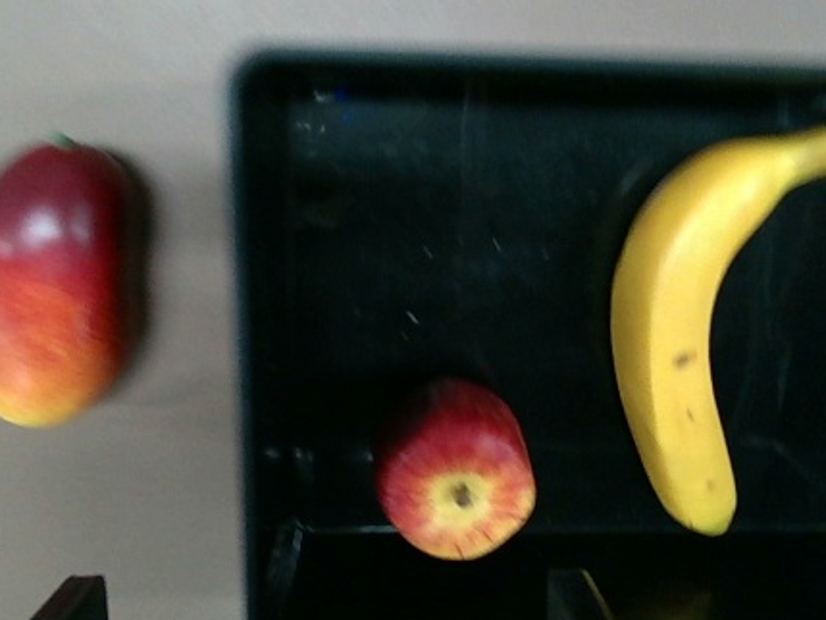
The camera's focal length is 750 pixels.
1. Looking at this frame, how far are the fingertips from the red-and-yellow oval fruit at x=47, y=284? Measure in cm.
It measures 17.1 centimeters.
